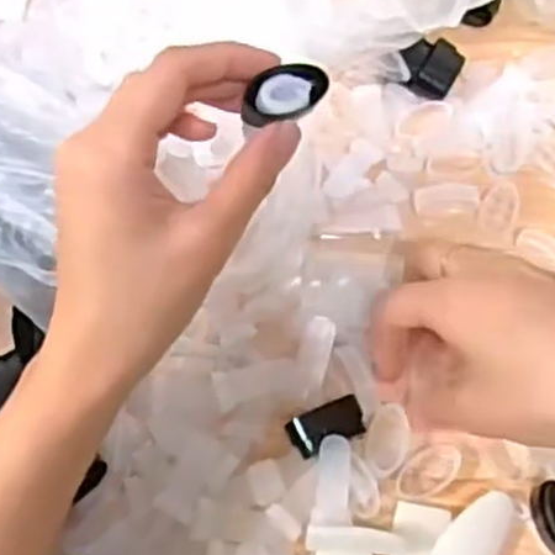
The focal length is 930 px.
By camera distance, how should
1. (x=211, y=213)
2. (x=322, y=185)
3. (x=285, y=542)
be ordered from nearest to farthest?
(x=211, y=213) < (x=285, y=542) < (x=322, y=185)

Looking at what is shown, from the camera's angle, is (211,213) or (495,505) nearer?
(211,213)

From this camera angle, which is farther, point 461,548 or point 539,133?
point 539,133

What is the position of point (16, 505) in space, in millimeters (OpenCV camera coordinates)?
(-91, 79, 322)

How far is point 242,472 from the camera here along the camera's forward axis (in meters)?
0.408

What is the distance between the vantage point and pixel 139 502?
15.42 inches

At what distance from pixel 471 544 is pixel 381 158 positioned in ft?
0.628

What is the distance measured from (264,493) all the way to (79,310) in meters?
0.129

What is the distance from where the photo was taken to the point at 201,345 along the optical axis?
419mm

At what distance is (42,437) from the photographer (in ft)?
1.063

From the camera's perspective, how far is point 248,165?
1.112 ft

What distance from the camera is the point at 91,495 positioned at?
393 millimetres

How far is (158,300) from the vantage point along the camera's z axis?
329mm

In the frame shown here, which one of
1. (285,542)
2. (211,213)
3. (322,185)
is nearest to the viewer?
(211,213)

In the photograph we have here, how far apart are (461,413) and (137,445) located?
140 millimetres

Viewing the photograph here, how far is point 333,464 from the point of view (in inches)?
15.86

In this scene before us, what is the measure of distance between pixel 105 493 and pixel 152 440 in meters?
0.030

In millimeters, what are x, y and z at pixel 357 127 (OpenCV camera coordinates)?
(41, -77, 477)

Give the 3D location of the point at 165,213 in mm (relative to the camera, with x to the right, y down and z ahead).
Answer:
(-39, -22, 324)

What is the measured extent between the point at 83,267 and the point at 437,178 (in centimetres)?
21.3

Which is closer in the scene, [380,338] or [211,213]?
[211,213]

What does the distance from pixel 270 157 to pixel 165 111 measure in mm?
45

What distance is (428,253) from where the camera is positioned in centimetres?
40.4
